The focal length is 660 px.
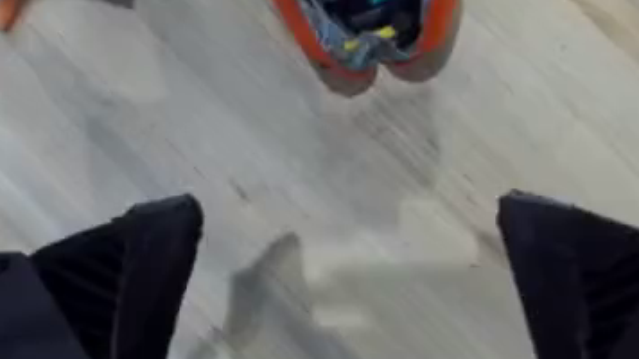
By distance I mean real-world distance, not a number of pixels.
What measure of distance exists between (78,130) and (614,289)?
0.323 meters

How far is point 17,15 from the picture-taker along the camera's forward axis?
38.7 centimetres

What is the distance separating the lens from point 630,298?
0.408 ft

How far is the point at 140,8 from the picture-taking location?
1.260ft

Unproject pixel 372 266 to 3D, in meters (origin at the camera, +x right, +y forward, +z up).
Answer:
(0.030, 0.365, -0.048)

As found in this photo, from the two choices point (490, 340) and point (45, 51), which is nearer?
point (490, 340)

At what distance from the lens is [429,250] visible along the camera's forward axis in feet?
1.193

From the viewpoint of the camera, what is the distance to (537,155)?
1.196 ft

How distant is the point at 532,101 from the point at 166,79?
209 millimetres

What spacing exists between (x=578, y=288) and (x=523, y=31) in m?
0.270

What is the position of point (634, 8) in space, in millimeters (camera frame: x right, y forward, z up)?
(181, 368, 99)

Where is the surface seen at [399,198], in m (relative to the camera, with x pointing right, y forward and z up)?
(0.045, 0.367, -0.010)

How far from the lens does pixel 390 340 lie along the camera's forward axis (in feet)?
1.184

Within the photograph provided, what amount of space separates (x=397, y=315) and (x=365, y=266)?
3.2 cm

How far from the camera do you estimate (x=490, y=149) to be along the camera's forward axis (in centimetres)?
36.6

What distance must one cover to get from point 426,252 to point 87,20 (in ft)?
0.775

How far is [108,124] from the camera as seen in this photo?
37.9 cm

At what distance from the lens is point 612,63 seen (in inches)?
14.42

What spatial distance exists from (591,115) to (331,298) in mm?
179
